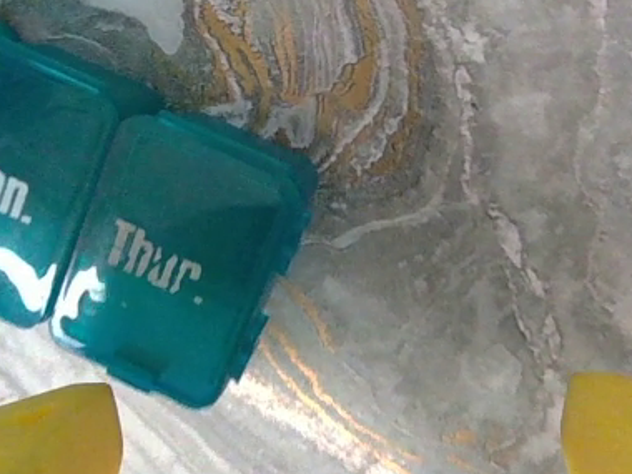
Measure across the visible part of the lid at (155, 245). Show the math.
Actual size ≈ 2.9 cm
Endpoints: (87, 217), (267, 291)
Apparent size = sqrt((267 - 87)^2 + (291 - 217)^2) = 195 px
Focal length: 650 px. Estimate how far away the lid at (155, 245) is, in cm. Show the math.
Distance from the camera = focal length * actual size / apparent size = 650 * 2.9 / 195 = 9.7 cm
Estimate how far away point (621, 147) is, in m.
0.105
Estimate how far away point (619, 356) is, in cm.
11.0
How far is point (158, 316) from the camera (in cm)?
9.7
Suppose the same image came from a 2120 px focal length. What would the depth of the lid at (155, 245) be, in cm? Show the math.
Distance from the camera = focal length * actual size / apparent size = 2120 * 2.9 / 195 = 31.5 cm
